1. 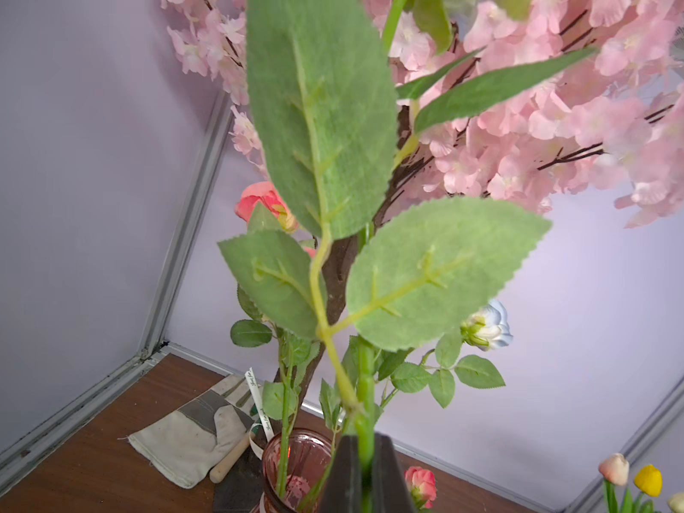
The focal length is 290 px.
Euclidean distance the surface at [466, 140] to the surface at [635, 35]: 12.0 centimetres.
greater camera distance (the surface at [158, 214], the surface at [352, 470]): The surface at [158, 214].
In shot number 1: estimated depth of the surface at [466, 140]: 25.6 centimetres.
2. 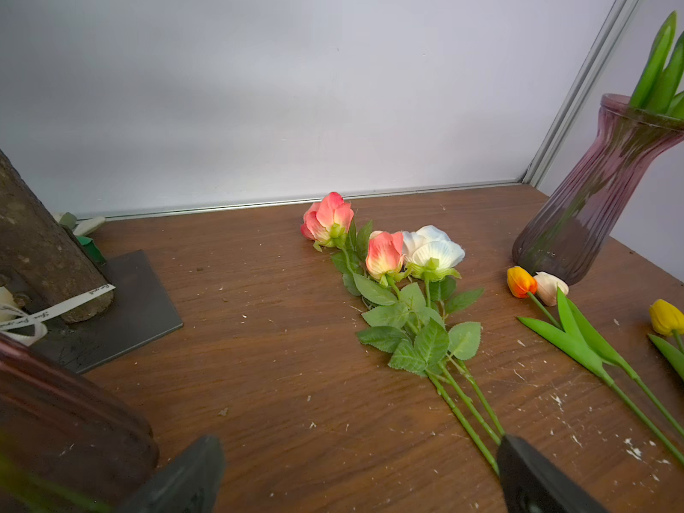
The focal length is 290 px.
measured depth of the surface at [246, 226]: 44.7 centimetres.
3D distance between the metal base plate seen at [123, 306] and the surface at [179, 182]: 22.0 centimetres.
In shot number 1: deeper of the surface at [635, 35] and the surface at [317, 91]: The surface at [635, 35].
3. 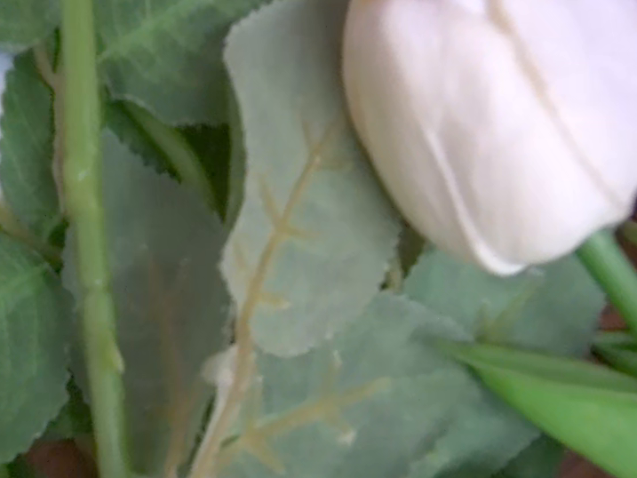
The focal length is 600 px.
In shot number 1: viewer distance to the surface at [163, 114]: 44.8 centimetres.
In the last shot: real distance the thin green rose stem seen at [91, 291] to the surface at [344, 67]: 4.7 centimetres.
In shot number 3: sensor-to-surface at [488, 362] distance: 10.4 centimetres.
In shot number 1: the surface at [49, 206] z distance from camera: 34.5 centimetres.
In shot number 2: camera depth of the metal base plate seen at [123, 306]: 31.3 centimetres.
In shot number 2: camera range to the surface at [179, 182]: 46.8 centimetres.
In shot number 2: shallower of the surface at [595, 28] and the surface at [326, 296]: The surface at [326, 296].
